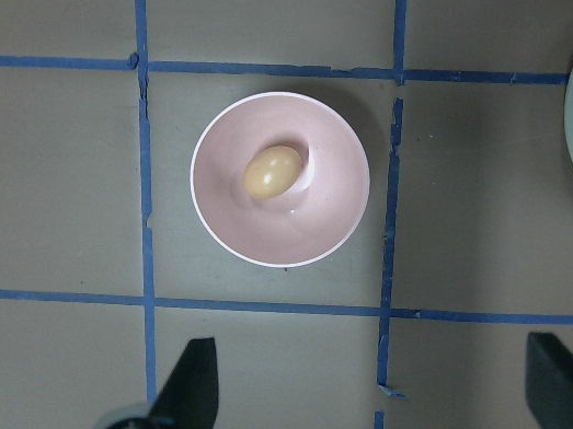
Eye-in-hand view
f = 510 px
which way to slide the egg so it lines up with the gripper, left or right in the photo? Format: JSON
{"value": "right"}
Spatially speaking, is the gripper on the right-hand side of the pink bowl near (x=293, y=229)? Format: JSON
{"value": true}
